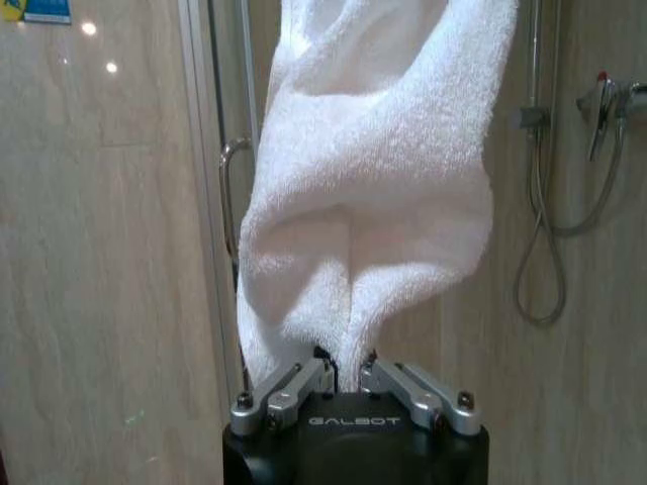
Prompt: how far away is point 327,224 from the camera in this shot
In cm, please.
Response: 19.5 centimetres

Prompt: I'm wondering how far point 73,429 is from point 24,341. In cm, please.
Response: 20.2 centimetres

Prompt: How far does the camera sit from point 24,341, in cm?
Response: 76.7 centimetres

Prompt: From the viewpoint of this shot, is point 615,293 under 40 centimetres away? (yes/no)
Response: no

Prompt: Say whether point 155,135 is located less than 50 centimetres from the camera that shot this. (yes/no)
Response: no

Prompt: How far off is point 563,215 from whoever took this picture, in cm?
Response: 84.5 centimetres

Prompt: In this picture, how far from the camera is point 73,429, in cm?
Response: 82.9 centimetres

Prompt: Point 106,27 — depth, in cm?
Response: 76.7 centimetres

